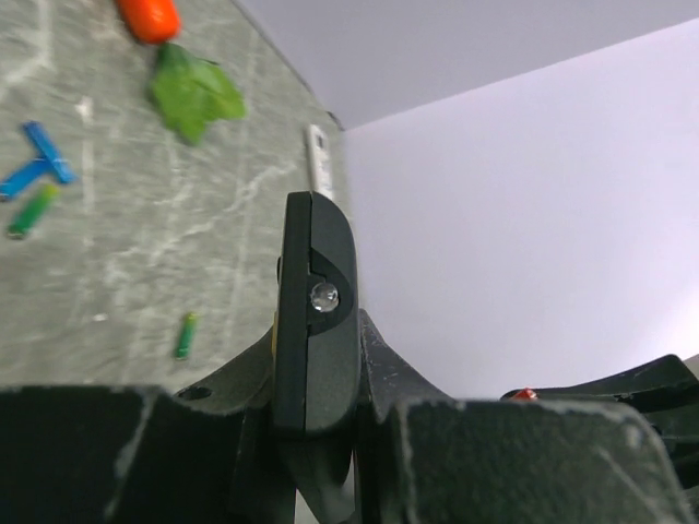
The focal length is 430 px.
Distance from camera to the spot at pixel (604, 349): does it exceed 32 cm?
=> Yes.
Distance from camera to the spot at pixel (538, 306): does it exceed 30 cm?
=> Yes.
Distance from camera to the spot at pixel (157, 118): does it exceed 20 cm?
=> Yes.
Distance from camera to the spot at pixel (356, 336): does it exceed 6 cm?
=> Yes.
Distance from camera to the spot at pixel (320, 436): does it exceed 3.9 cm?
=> Yes.
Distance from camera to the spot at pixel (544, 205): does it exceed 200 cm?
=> No.
